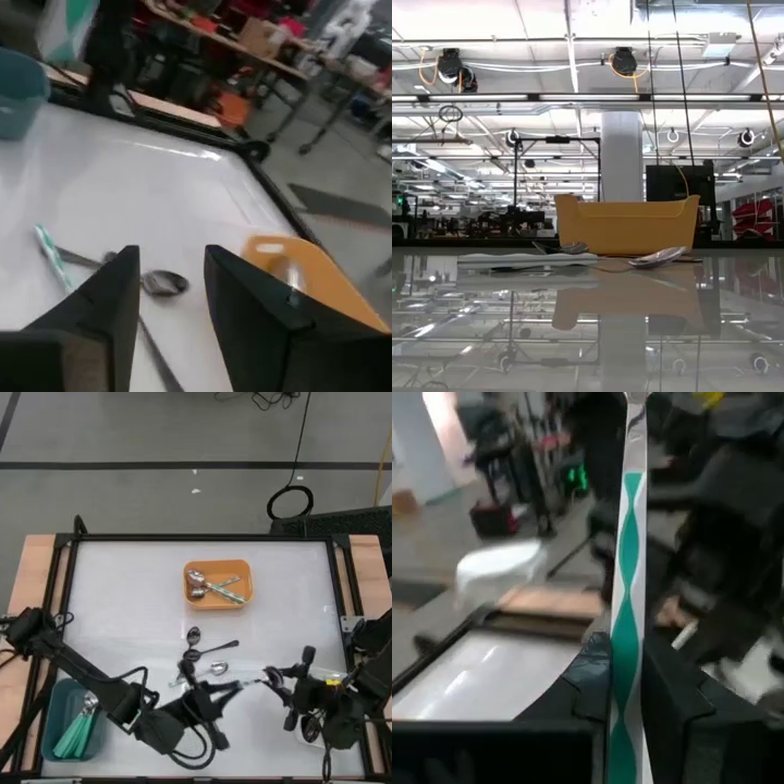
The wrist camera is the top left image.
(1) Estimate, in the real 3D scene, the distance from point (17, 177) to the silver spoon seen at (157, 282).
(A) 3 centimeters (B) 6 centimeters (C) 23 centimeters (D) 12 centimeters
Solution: (C)
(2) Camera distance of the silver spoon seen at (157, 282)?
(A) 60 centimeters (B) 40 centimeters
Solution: (B)
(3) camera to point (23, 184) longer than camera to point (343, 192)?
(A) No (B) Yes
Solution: (A)
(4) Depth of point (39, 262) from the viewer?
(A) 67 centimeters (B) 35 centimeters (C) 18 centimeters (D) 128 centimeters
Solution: (B)
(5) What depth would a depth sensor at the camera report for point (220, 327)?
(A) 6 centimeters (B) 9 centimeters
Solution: (B)
